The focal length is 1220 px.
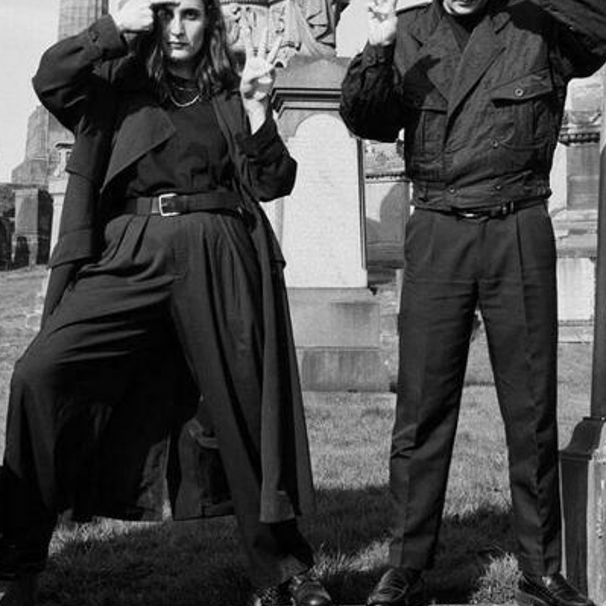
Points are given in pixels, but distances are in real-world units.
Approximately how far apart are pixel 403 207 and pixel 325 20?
21.3ft

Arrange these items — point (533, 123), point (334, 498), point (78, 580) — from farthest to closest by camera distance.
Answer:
point (334, 498)
point (78, 580)
point (533, 123)

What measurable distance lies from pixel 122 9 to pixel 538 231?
5.02 ft

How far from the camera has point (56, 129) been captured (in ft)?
113

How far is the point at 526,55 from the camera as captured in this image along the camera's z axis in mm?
3819

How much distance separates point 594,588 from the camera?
13.0ft

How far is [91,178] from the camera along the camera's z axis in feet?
13.4

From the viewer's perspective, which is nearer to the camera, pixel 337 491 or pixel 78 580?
pixel 78 580

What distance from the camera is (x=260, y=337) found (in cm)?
404

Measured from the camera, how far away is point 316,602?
148 inches

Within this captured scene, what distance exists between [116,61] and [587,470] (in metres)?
2.10

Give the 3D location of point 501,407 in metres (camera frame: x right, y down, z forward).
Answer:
(0.62, 0.33, 3.86)

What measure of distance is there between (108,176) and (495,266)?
1.32 m

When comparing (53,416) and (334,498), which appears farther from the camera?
(334,498)

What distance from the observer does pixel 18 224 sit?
3015 centimetres

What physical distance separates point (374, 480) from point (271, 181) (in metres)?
3.24

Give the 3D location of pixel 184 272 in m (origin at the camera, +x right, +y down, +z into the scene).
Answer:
(-0.39, -0.10, 3.97)

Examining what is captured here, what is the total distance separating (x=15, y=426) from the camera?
3948 millimetres

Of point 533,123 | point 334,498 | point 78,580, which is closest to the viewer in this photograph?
point 533,123

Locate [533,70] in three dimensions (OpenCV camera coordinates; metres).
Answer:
(0.72, -0.73, 3.80)

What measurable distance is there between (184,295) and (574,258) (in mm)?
12720

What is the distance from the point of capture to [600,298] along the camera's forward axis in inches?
172

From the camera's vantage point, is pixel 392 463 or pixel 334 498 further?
pixel 334 498
